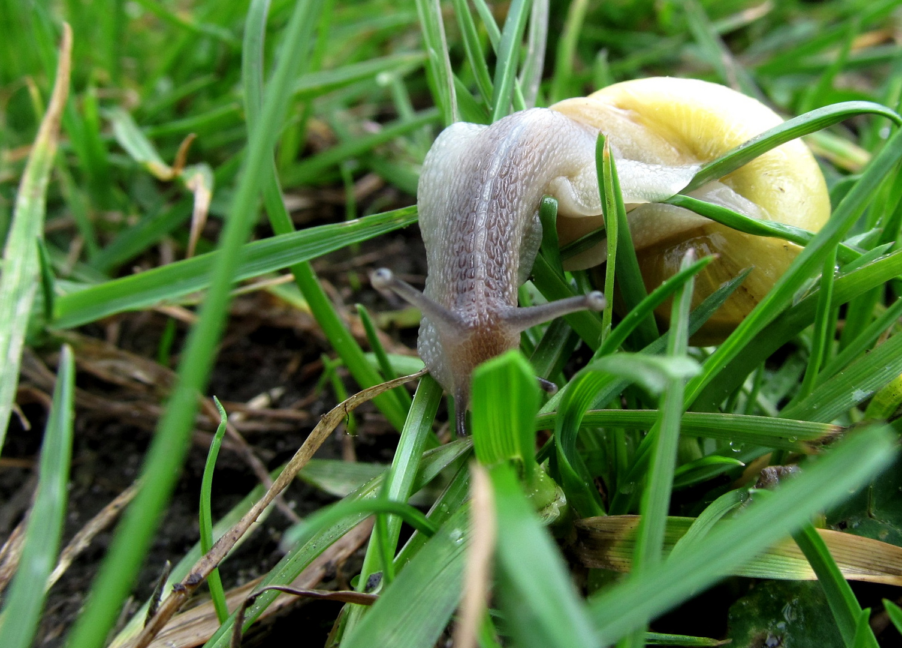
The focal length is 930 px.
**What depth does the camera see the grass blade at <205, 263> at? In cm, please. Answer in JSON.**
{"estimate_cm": 6.8}

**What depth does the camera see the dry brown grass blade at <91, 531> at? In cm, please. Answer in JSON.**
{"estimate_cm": 6.3}

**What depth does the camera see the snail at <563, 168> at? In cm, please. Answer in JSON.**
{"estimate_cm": 6.7}

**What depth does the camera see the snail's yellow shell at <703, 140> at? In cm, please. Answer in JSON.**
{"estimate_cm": 7.1}

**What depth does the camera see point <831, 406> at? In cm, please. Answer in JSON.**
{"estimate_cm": 5.7}

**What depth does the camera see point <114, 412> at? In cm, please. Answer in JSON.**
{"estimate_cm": 7.8}

